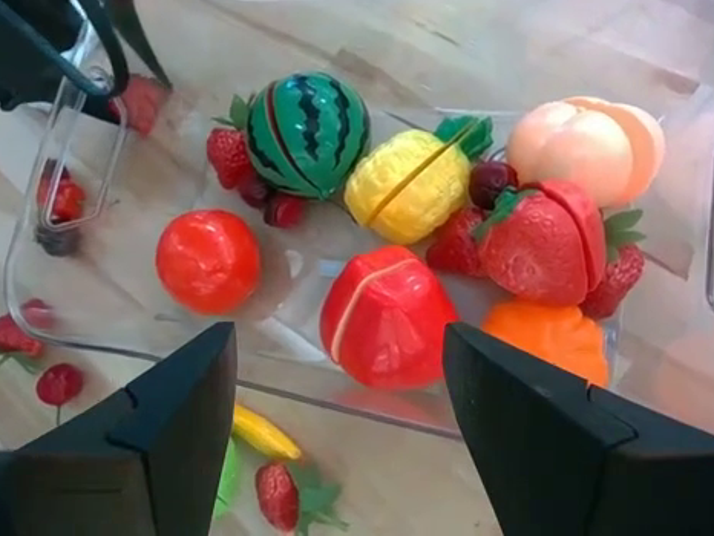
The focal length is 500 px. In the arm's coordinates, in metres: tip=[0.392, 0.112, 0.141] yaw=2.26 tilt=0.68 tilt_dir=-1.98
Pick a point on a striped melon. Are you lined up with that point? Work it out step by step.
Striped melon: pixel (307, 135)
Spot straight below the gripper: (419, 361)
Gap right in the picture ≈ -0.046 m
Gap up in the picture ≈ 0.105 m
Picture right, in the arm's axes = (cos(yaw), sin(yaw)) = (cos(2.26), sin(2.26)) = (-0.636, 0.772)
Picture up, in the arm's axes = (-sin(yaw), cos(yaw)) = (-0.772, -0.636)
Move = gap right × picture right + gap up × picture up = -0.046 × (-0.636, 0.772) + 0.105 × (-0.772, -0.636) = (-0.052, -0.102) m
New position = tip + move = (0.392, 0.112) + (-0.052, -0.102) = (0.340, 0.010) m
Distance to move = √((-0.052)² + (-0.102)²) = 0.114 m
Lined up (within 0.02 m)? 0.114 ≥ 0.02, so no
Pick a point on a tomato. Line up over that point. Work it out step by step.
Tomato: pixel (207, 261)
Spot straight below the gripper: (419, 361)
Gap right in the picture ≈ -0.099 m
Gap up in the picture ≈ 0.049 m
Picture right, in the arm's axes = (cos(yaw), sin(yaw)) = (cos(2.26), sin(2.26)) = (-0.636, 0.772)
Picture up, in the arm's axes = (-sin(yaw), cos(yaw)) = (-0.772, -0.636)
Move = gap right × picture right + gap up × picture up = -0.099 × (-0.636, 0.772) + 0.049 × (-0.772, -0.636) = (0.025, -0.108) m
New position = tip + move = (0.392, 0.112) + (0.025, -0.108) = (0.417, 0.004) m
Distance to move = √(0.025² + (-0.108)²) = 0.111 m
Lined up to begin with (within 0.02 m)? 0.111 ≥ 0.02, so no
